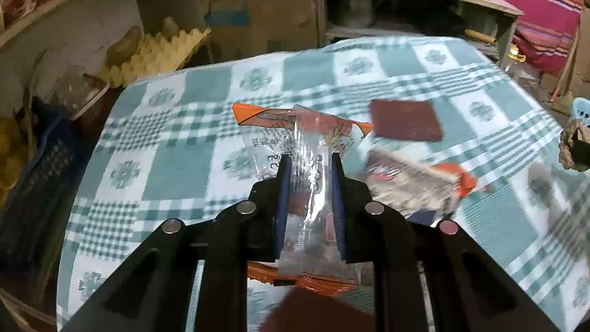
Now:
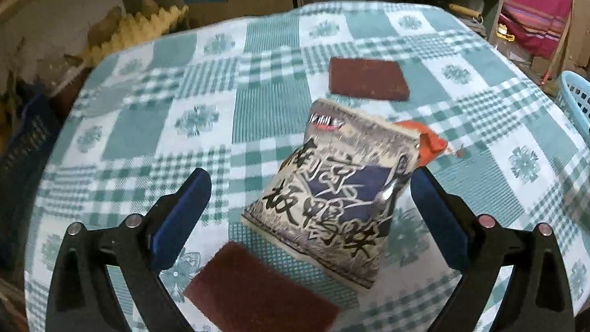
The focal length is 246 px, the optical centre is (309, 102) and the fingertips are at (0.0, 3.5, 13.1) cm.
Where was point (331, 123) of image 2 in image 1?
[389, 172]
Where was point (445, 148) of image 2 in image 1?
[475, 186]
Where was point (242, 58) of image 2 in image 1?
[283, 96]
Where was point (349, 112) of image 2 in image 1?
[400, 160]
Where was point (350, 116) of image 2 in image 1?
[401, 164]
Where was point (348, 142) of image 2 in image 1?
[404, 189]
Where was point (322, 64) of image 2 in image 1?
[362, 104]
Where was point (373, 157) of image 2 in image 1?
[424, 201]
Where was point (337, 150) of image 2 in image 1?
[395, 197]
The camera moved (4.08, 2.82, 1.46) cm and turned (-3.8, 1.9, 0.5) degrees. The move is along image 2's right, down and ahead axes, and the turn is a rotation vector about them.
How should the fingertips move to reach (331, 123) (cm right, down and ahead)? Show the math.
Same point in image 1: (389, 172)
Lens distortion: too large to triangulate
Depth by eye ≈ 17.3 cm
Right of the camera = (x - centre x) · depth / focal length = (331 - 309) · 17.3 / 246 = 1.5 cm
Down from the camera = (y - centre y) · depth / focal length = (123 - 102) · 17.3 / 246 = 1.5 cm
Offset = (right, down, depth) - fingertips = (1.5, 1.5, 17.3) - (0.0, 3.5, 13.1) = (1.5, -2.0, 4.2) cm
Between the fingers? no
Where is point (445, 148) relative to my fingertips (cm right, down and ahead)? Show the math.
Same point in image 1: (475, 186)
Lens distortion: too large to triangulate
Depth by eye ≈ 18.9 cm
Right of the camera ≈ 12.0 cm
Down from the camera ≈ 4.1 cm
Offset = (right, down, depth) - fingertips = (12.0, 4.1, 18.9) - (0.0, 3.5, 13.1) = (12.0, 0.6, 5.8) cm
Between the fingers? no
